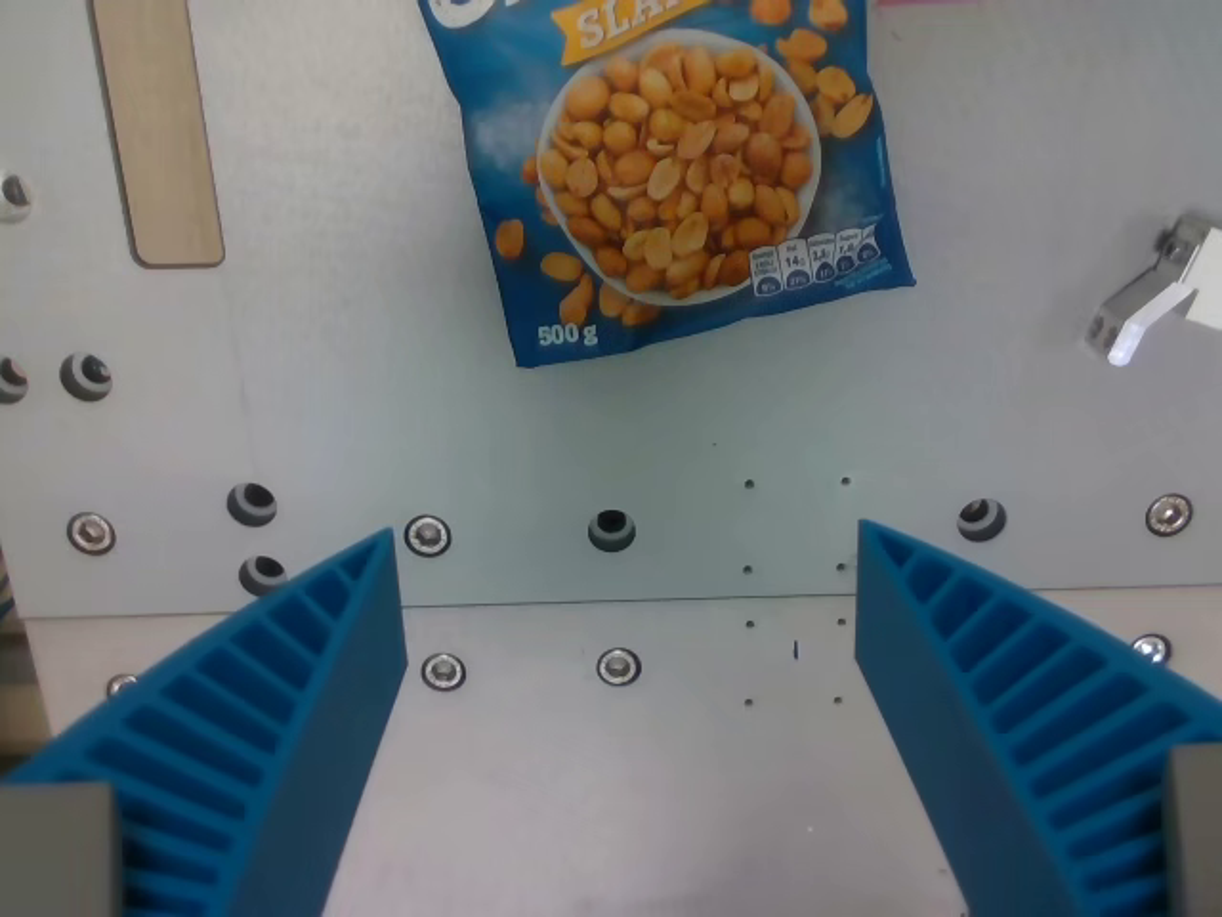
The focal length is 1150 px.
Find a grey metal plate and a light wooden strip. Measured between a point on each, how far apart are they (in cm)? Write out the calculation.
Grey metal plate: at (382, 383), depth ≈ 41.3 cm
Light wooden strip: at (157, 125), depth ≈ 38.0 cm
Gap across the image ≈ 10.5 cm
Depth gap = 41.3 − 38.0 = 3.3 cm
Distance = √(gap across the image² + depth gap²) = √(10.5² + 3.3²) = 11.0 cm
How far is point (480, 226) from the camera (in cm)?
39.2
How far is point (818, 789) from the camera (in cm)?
48.3
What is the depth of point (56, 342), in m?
0.41
